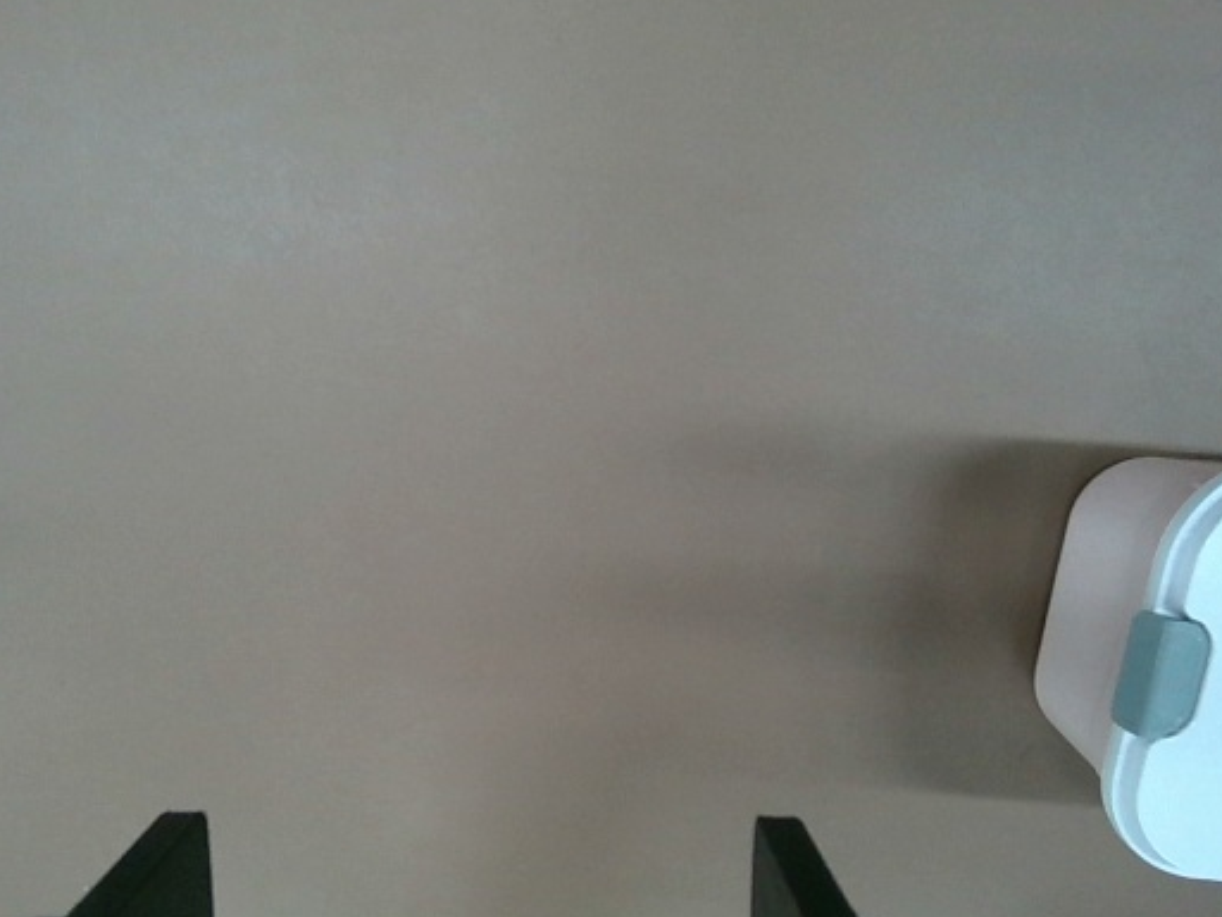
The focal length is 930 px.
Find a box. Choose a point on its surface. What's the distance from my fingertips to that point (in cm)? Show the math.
Where the fingertips would meet: at (480, 866), depth: about 16.4 cm
Box: at (1199, 677), depth: about 46.9 cm
Forward = object depth - fingertip depth = 46.9 - 16.4 = 30.5 cm
Right of the fingertips: about 34.9 cm
Down from the fingertips: about 2.0 cm
Distance = sqrt(forward^2 + right^2 + down^2) = sqrt(30.5^2 + 34.9^2 + 2.0^2) = 46.4 cm
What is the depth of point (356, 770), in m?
0.659
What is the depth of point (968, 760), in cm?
65.2
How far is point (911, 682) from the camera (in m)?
0.640
